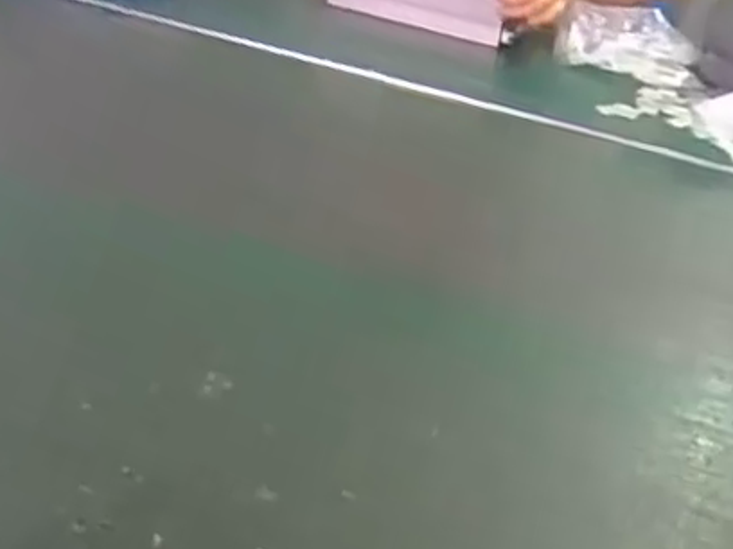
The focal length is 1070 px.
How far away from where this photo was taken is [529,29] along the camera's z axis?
1.339 metres

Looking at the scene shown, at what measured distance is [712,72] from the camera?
4.144 feet

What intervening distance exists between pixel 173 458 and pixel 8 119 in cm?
100.0

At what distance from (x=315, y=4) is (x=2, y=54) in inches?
17.73

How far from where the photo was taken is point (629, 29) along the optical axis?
4.196ft

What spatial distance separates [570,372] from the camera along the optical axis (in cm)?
121.2

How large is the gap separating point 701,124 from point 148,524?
717mm

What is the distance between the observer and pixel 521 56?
50.77 inches

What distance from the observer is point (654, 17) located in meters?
1.260

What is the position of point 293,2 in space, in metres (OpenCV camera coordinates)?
(-0.096, -0.363, 1.427)

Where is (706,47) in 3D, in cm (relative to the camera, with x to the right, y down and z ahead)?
(40.6, -27.1, 124.1)

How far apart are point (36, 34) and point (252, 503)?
108.4cm

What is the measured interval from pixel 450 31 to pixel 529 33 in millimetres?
105

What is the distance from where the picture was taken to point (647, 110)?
47.24 inches

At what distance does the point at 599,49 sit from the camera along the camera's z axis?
1293 millimetres

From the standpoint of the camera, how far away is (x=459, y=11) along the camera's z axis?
1327mm

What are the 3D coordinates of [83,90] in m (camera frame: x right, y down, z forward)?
(-0.398, -0.261, 1.538)
